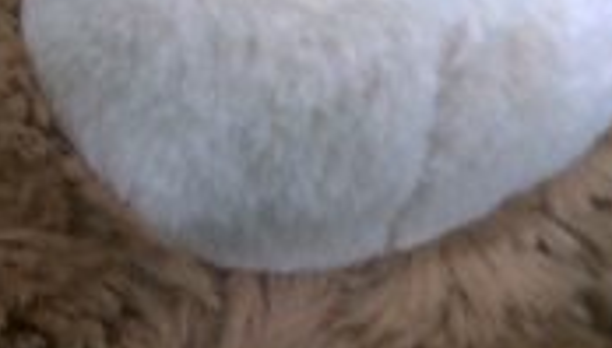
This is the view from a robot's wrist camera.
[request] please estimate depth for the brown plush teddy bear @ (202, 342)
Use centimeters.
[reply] 9.5 cm
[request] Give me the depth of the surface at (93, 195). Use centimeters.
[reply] 9.4 cm
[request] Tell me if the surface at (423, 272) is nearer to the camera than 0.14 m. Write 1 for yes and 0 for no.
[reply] 1
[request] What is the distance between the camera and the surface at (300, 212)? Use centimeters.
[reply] 9.6 cm
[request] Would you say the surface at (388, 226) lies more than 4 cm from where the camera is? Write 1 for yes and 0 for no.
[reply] 1
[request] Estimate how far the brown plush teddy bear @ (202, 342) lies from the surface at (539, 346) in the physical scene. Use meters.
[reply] 0.043 m
